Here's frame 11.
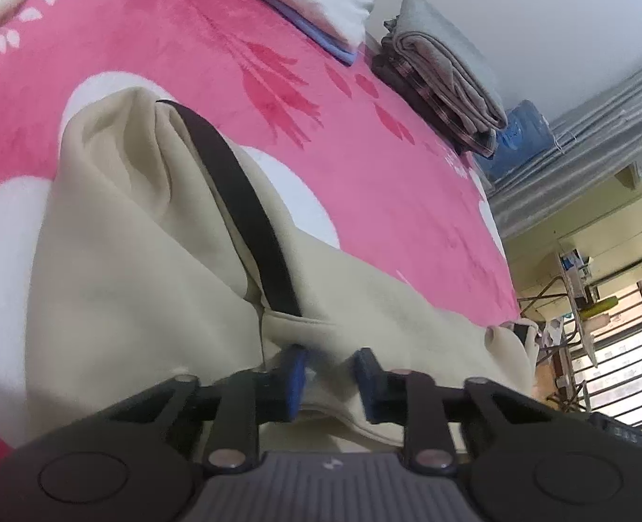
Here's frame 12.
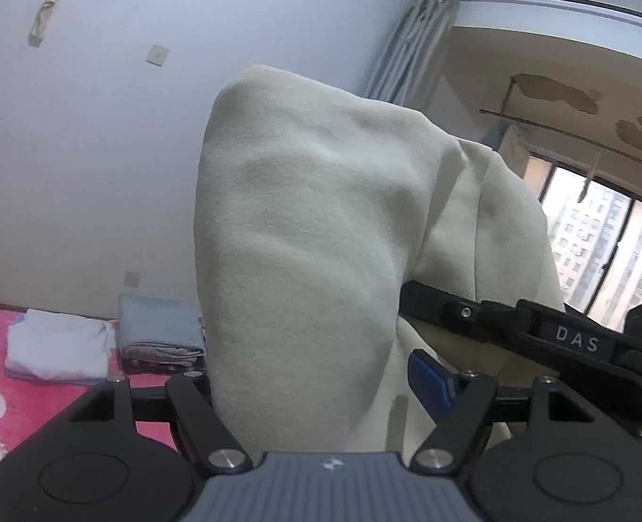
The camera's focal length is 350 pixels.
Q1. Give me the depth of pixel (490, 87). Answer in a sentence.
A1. I'd estimate 231.1 centimeters.

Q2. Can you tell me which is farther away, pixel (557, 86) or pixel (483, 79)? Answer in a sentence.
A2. It's pixel (483, 79).

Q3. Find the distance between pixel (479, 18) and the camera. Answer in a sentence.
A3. It's about 146.0 centimeters away.

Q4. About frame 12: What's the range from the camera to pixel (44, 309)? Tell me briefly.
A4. Somewhere near 138.6 centimeters.

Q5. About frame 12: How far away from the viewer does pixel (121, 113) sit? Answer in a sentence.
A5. The depth is 127.3 centimeters.

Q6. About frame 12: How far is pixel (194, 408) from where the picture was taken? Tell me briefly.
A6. Estimated at 7.8 centimeters.

